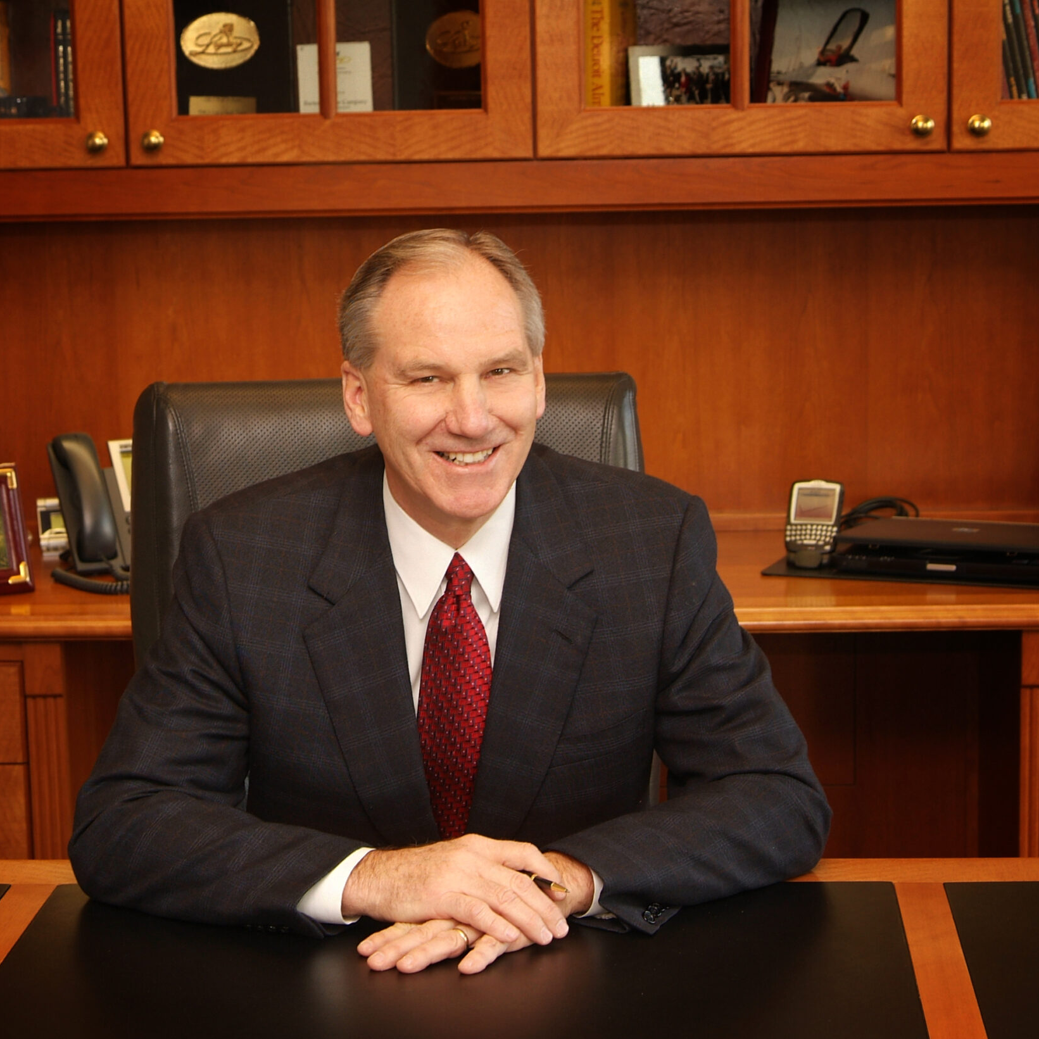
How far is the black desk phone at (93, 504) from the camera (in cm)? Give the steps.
Edges: (85, 434), (91, 591)
Physical size parallel to the image plane ~ 24.4 cm
Apparent size = sqrt((91 - 85)**2 + (591 - 434)**2) = 157 px
Focal length ~ 1550 px
Distance = focal length * physical size / apparent size = 1550 * 24.4 / 157 = 240.9 cm
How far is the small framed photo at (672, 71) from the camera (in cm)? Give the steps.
Edges: (628, 75), (729, 71)
Physical size parallel to the image plane ~ 15.3 cm
Apparent size = sqrt((729 - 628)**2 + (75 - 71)**2) = 101 px
Distance = focal length * physical size / apparent size = 1550 * 15.3 / 101 = 234.8 cm
